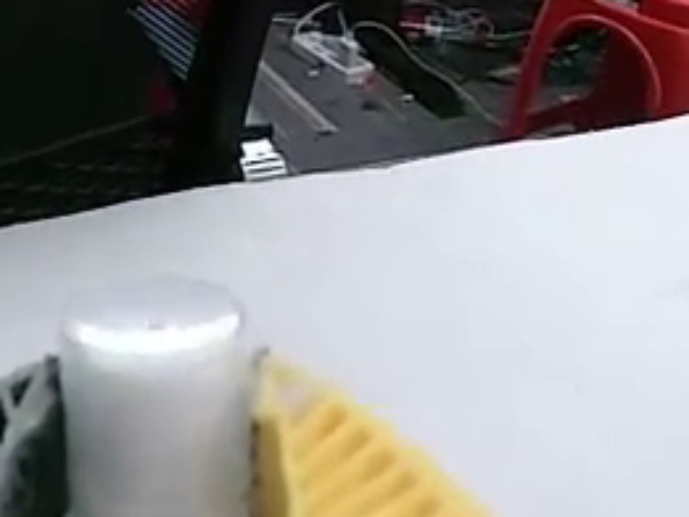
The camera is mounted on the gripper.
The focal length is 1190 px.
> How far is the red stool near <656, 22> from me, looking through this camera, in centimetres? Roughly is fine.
151 cm
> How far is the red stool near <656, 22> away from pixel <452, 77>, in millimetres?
639 mm
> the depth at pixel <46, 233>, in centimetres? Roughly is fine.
42 cm
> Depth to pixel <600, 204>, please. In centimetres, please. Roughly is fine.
48 cm
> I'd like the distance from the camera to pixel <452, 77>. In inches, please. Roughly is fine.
83 in
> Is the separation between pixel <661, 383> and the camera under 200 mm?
no
